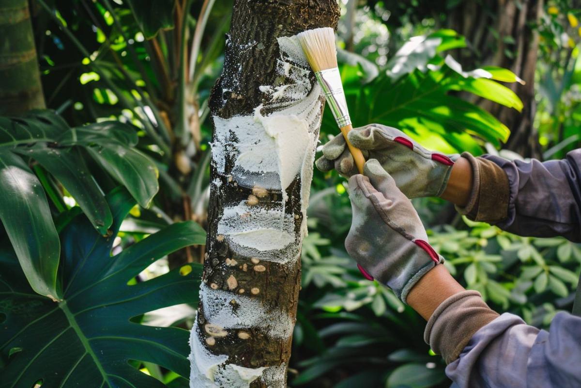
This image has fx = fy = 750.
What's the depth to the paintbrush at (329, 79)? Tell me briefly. Looks like 88.8 centimeters.
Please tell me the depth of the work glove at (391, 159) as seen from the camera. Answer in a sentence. It's roughly 102.6 centimeters from the lens.
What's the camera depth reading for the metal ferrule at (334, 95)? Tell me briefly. Estimated at 89.0 centimeters.
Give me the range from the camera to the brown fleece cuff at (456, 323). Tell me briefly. 82.8 centimeters, roughly.
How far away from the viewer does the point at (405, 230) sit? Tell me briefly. Close to 86.9 centimeters.
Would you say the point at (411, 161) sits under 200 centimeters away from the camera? yep
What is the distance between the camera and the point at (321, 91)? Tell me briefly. About 91.0 centimeters from the camera.
